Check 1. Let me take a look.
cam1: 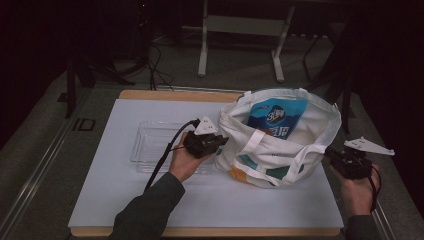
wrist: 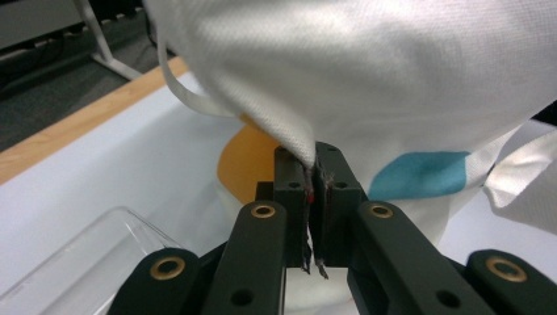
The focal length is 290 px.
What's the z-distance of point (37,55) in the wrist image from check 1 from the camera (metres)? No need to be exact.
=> Approximately 1.63 m.
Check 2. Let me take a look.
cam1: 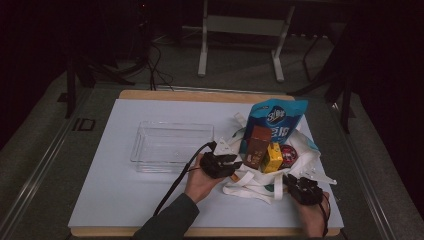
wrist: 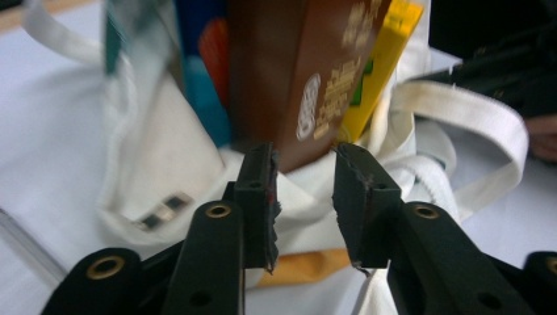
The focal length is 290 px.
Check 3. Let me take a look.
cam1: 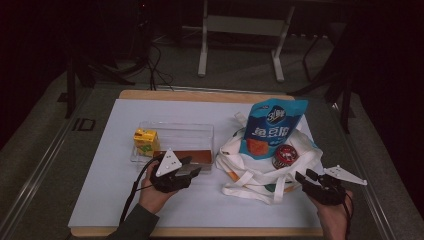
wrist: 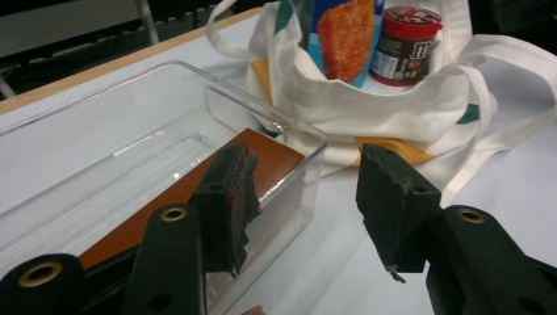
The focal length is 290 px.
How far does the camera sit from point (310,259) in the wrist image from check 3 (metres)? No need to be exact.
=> 0.19 m from the camera.
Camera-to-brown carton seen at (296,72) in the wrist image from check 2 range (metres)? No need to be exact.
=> 0.12 m from the camera.
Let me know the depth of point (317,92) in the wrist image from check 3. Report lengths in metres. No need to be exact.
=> 0.18 m from the camera.
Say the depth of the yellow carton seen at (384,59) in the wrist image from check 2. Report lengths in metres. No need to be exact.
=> It's 0.16 m away.
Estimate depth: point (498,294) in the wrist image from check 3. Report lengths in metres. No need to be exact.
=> 0.05 m from the camera.
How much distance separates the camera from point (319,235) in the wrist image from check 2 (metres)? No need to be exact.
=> Maybe 0.14 m.
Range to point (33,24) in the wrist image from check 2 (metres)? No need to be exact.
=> The camera is 0.19 m from point (33,24) in the wrist image from check 2.
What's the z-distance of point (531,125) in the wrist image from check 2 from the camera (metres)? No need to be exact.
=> Roughly 0.20 m from the viewpoint.
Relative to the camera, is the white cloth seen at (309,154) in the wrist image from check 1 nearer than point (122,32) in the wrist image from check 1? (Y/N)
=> Y
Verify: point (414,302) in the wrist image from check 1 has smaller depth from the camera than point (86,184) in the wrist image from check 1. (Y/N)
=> Y
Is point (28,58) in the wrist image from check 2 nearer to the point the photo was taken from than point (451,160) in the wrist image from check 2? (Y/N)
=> N
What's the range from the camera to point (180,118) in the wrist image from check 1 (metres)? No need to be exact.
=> About 0.36 m.
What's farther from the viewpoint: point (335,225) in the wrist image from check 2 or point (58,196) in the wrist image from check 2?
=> The farther one is point (58,196) in the wrist image from check 2.
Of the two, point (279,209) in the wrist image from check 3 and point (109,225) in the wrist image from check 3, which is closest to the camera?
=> I'd say point (279,209) in the wrist image from check 3.
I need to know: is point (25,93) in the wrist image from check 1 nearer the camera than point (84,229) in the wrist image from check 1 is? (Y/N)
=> N
